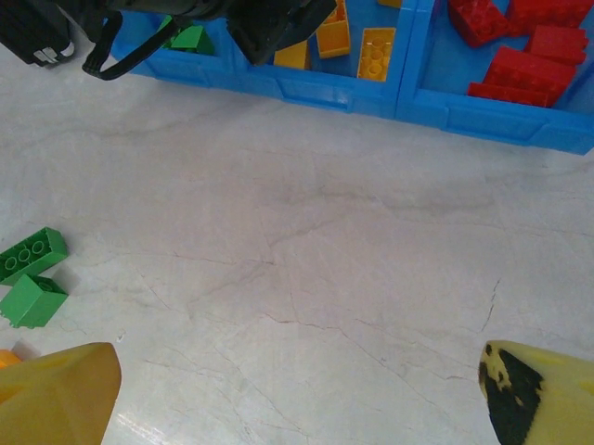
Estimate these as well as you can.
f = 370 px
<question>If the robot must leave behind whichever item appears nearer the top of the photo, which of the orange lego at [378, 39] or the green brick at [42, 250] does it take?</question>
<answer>The green brick</answer>
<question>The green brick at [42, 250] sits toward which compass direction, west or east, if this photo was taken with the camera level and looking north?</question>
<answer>West</answer>
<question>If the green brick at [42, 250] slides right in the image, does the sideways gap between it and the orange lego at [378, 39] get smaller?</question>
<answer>Yes</answer>
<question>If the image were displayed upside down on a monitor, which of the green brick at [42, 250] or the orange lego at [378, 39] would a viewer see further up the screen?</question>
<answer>The green brick</answer>
